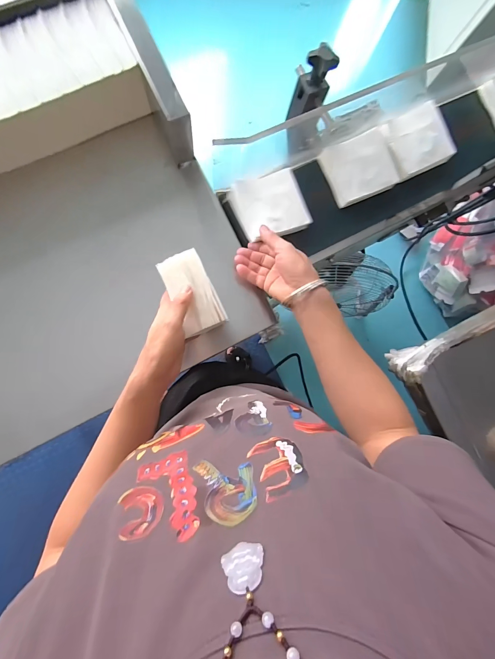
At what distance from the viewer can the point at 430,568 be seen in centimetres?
17.0

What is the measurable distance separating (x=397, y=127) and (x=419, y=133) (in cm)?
4.1

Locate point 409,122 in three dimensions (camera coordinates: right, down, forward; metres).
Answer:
(0.278, -0.355, 0.519)

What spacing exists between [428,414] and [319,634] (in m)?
0.422

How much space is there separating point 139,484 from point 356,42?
106.02 inches

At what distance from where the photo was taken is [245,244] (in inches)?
19.26

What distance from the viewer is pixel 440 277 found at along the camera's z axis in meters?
1.304

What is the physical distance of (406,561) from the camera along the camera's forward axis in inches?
6.90

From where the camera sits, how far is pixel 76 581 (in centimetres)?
19.6

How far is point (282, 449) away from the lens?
0.776ft

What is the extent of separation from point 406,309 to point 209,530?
1446 millimetres

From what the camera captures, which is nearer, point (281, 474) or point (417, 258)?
point (281, 474)

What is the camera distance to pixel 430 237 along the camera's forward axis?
1.419 metres

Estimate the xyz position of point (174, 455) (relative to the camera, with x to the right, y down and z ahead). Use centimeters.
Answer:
(-6.2, 10.8, 25.9)

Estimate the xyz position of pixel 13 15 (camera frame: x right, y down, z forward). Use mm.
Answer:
(-288, -388, 372)

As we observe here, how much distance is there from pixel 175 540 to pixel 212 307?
254 mm

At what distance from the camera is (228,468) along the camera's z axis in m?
0.237

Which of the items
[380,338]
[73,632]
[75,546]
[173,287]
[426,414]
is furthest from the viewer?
[380,338]

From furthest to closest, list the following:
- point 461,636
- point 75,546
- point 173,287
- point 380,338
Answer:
point 380,338 > point 173,287 > point 75,546 > point 461,636

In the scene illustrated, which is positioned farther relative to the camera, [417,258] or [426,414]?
[417,258]

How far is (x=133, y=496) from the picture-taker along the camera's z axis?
0.234 m

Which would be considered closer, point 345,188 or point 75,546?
point 75,546

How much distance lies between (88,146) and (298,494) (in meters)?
0.592
